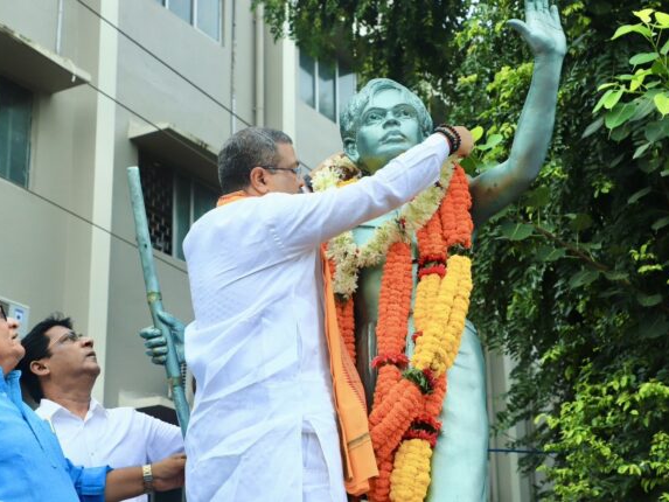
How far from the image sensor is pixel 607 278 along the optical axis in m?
7.49

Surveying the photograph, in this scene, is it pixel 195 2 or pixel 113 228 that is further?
pixel 195 2

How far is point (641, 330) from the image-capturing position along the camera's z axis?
729cm

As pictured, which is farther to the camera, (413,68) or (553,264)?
(413,68)

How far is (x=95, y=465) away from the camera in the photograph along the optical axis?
201 inches

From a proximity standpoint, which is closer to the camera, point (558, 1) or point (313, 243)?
point (313, 243)

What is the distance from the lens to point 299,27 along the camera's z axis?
12.4 metres

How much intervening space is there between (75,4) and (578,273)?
298 inches

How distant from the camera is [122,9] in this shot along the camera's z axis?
45.1ft

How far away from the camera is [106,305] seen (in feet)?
40.9

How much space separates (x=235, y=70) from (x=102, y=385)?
525cm

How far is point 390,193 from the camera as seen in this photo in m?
3.70

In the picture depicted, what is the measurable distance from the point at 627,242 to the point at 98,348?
6.32 m

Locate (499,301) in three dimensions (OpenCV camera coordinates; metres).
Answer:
(1.20, 0.37, 9.32)

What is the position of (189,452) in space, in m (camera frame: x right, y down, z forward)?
(-0.43, 0.60, 3.77)

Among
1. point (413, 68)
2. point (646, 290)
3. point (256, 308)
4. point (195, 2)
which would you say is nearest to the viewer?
point (256, 308)

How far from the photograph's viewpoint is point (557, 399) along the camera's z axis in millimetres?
11839

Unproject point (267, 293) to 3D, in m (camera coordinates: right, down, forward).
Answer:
(-0.19, 0.12, 3.71)

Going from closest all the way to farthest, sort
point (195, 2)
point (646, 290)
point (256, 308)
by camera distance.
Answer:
point (256, 308)
point (646, 290)
point (195, 2)

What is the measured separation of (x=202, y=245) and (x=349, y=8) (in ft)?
27.7

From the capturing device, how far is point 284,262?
3.75 m

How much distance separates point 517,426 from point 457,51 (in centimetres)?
1022

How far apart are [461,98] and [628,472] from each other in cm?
437
